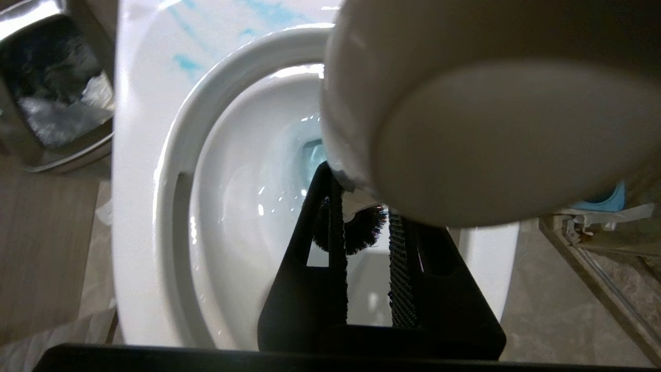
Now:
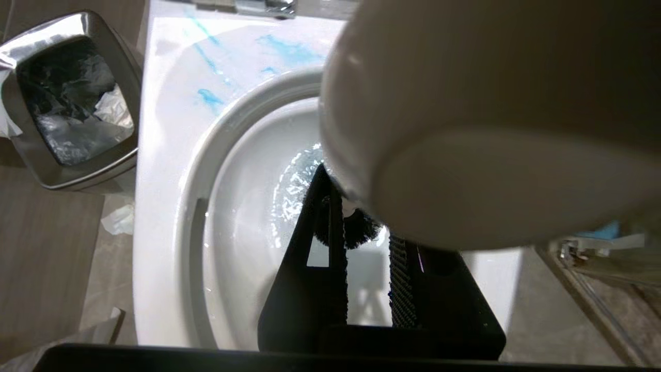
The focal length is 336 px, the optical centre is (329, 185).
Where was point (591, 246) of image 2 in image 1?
[597, 221]
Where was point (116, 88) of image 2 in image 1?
[103, 73]
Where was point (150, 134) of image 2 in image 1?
[125, 102]
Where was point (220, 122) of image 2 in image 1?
[199, 88]
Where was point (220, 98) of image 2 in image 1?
[198, 64]
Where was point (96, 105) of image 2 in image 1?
[83, 91]
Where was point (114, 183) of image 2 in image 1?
[104, 166]
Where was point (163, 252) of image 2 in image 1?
[143, 225]
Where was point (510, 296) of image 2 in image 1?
[510, 262]
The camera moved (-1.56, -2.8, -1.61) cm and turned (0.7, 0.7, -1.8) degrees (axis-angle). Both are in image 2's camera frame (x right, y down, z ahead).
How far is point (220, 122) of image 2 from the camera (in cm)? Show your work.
Same point in image 1: (199, 88)
Lens distortion: small
Without the rotation = (199, 88) rotated by (-0.7, -0.7, 1.8) degrees = (198, 88)
Parallax in y = 88 - 122 = -34 px
Pixels from centre = 88 - 185 = -97 px
Depth = (focal length * move down - pixels from centre * move ahead) / parallax = (336 * (-2.8) - (-97) * (-1.61)) / (-34) = (-940.8 - 156.17) / (-34) = -1096.97 / (-34) = 32.3 cm
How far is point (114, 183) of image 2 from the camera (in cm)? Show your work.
Same point in image 1: (104, 166)
Lens distortion: small
Without the rotation = (104, 166) rotated by (-0.7, -0.7, 1.8) degrees = (99, 163)
Parallax in y = 163 - 183 = -20 px
Pixels from centre = 163 - 185 = -22 px
Depth = (focal length * move down - pixels from centre * move ahead) / parallax = (336 * (-2.8) - (-22) * (-1.61)) / (-20) = (-940.8 - 35.42) / (-20) = -976.22 / (-20) = 48.8 cm
